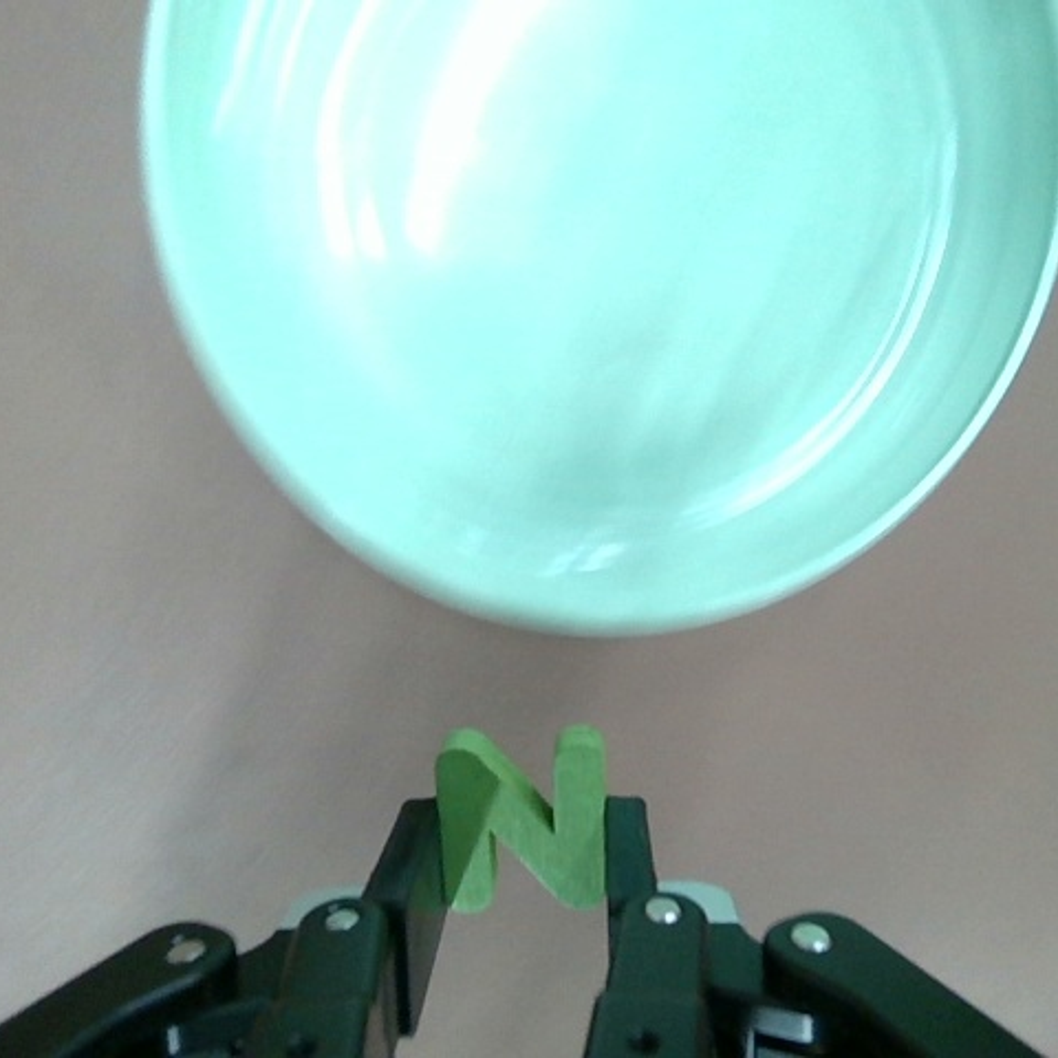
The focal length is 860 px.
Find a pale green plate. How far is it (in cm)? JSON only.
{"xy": [596, 309], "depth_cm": 20.4}
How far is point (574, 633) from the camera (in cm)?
22.5
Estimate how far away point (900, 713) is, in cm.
25.3
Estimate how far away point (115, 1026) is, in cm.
9.5
